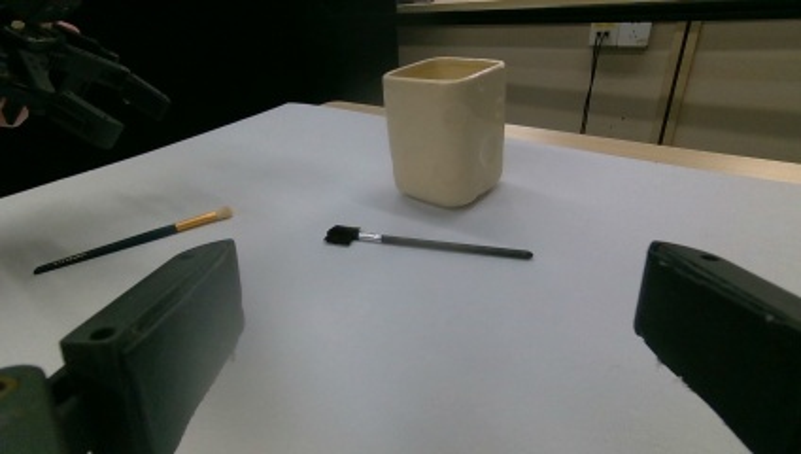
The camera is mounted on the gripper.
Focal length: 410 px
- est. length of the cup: 13.8cm
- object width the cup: 9.8cm
